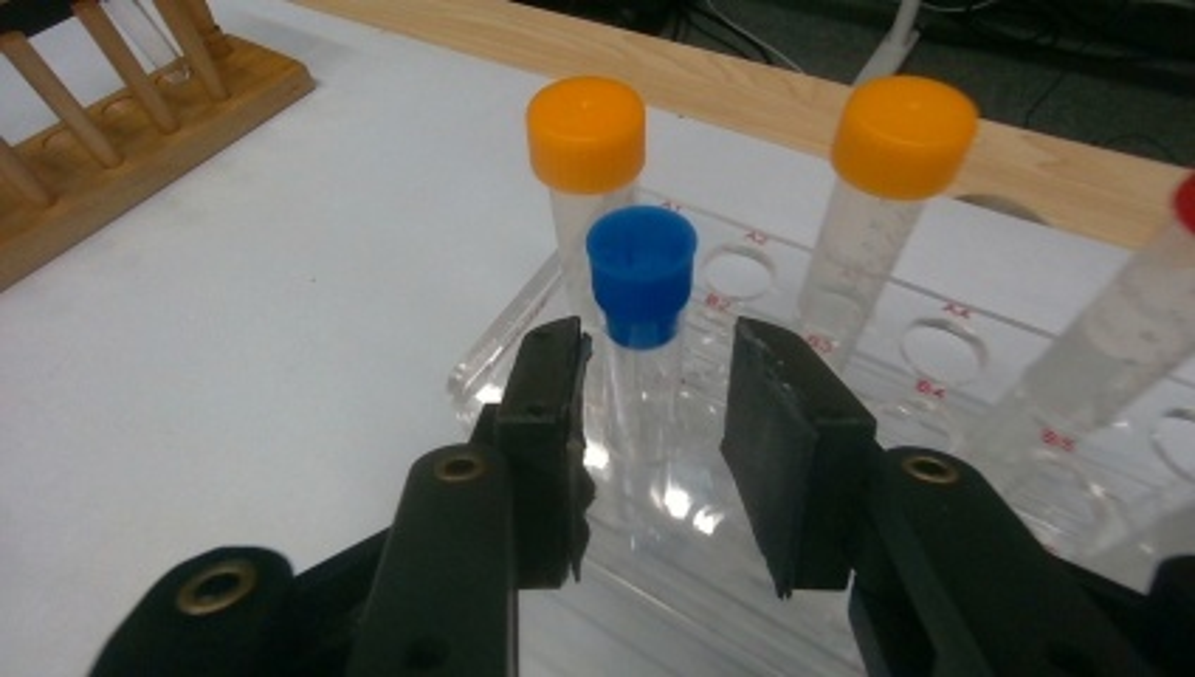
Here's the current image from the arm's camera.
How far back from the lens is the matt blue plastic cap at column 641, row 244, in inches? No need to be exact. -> 4 in.
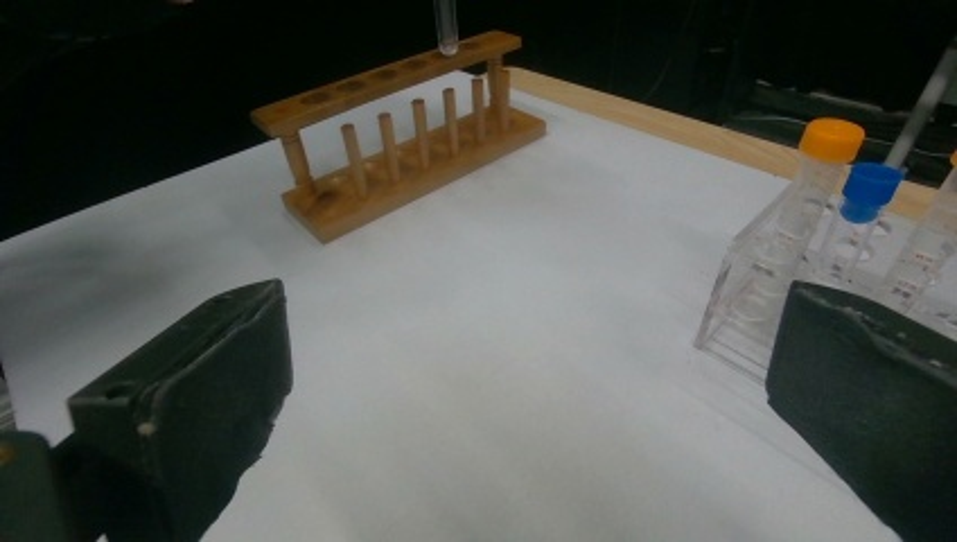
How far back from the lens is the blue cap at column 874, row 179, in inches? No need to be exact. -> 7 in.
